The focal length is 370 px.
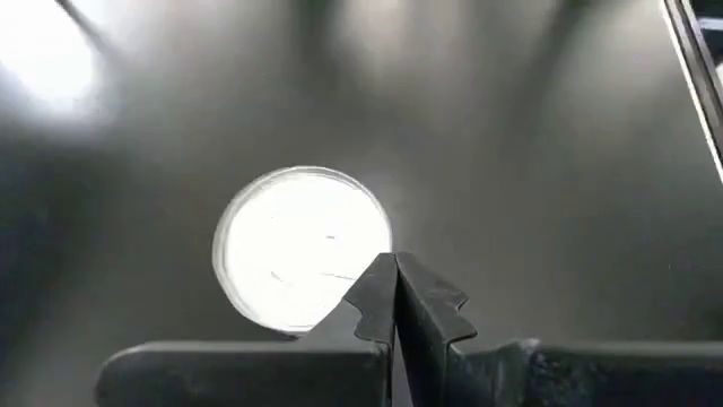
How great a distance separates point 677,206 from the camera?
22.1 centimetres

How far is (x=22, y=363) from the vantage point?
18.3cm

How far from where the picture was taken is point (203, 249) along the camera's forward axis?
207mm

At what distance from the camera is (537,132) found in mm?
242

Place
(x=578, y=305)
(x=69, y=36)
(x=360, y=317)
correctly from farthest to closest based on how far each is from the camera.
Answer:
(x=69, y=36) → (x=578, y=305) → (x=360, y=317)

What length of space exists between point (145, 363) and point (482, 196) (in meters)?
0.211

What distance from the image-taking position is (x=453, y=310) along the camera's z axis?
6.9cm

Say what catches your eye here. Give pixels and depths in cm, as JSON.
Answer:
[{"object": "tin", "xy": [302, 244], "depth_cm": 20.4}]

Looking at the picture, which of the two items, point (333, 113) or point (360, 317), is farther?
point (333, 113)

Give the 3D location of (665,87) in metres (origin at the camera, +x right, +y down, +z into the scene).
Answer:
(0.217, -0.086, 0.260)

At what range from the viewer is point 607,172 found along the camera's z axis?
0.230m

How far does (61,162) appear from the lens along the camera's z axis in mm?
232

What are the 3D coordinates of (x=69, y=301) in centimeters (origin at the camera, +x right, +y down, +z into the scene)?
(-15.9, 5.1, 19.5)

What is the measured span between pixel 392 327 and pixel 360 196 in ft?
0.522

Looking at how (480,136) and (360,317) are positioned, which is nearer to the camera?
(360,317)

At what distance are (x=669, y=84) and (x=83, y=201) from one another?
1.323ft

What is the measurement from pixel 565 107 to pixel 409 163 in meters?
0.119

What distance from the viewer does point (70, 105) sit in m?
0.251
